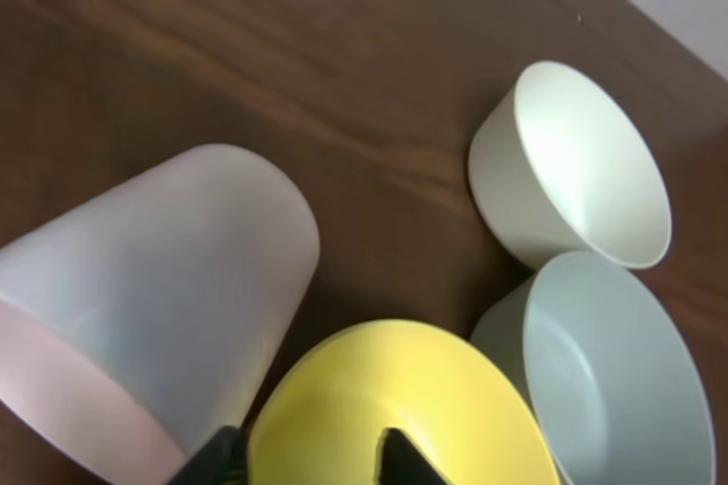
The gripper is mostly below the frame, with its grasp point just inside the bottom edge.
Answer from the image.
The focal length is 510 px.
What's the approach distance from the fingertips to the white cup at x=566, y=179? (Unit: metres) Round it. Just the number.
0.24
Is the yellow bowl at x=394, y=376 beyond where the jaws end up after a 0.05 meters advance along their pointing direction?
yes
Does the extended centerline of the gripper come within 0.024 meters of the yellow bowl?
no
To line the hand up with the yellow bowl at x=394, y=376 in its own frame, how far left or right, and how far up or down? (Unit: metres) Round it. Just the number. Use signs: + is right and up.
0.03, -0.04
